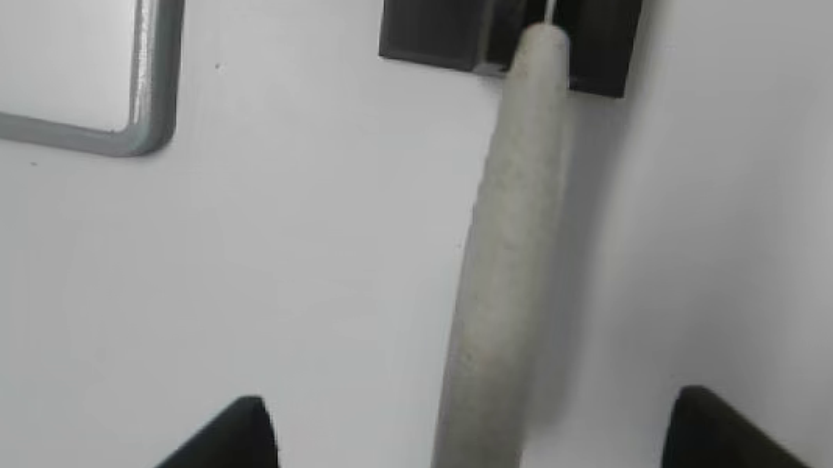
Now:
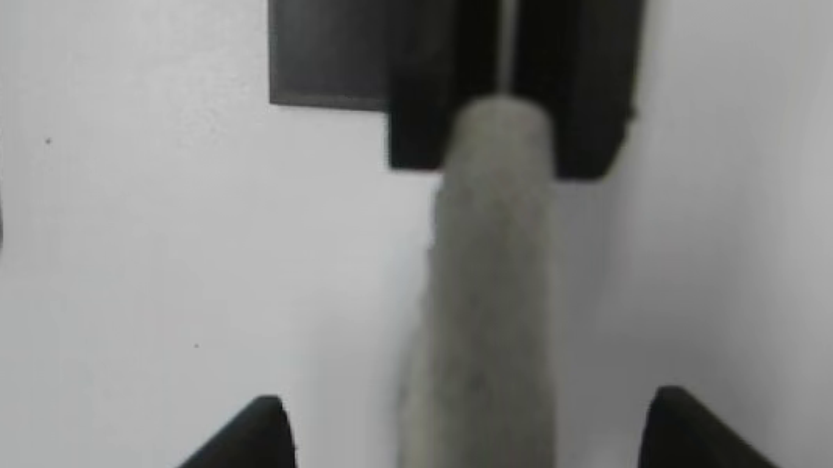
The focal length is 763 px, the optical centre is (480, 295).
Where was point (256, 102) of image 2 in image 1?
[370, 54]
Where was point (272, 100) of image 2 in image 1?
[381, 54]
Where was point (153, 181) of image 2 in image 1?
[288, 106]
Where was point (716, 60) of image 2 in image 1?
[709, 56]
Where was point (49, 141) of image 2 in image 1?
[218, 66]
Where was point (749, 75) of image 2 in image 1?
[732, 70]
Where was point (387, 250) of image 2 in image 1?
[450, 175]
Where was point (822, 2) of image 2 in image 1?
[791, 20]
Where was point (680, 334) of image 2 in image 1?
[664, 264]
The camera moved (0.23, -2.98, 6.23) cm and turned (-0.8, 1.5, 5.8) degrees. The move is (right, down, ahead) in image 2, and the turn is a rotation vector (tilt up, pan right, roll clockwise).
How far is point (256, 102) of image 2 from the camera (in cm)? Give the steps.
Match in image 1: (370, 54)
Lens distortion: small
Corrected for the turn = (370, 54) rotated by (0.8, -1.5, -5.8) degrees = (324, 55)
Parallax in x = 324 - 256 = 68 px
Pixels from centre = 324 - 480 = -156 px
Depth = (focal length * move right - pixels from centre * move ahead) / parallax = (763 * 0.23 - (-156) * 6.23) / 68 = (175.49 - (-971.88)) / 68 = 1147.37 / 68 = 16.9 cm
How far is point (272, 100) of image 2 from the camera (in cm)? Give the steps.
Match in image 1: (381, 54)
Lens distortion: small
Corrected for the turn = (381, 54) rotated by (0.8, -1.5, -5.8) degrees = (336, 54)
Parallax in x = 336 - 272 = 64 px
Pixels from centre = 336 - 480 = -144 px
Depth = (focal length * move right - pixels from centre * move ahead) / parallax = (763 * 0.23 - (-144) * 6.23) / 64 = (175.49 - (-897.12)) / 64 = 1072.61 / 64 = 16.8 cm
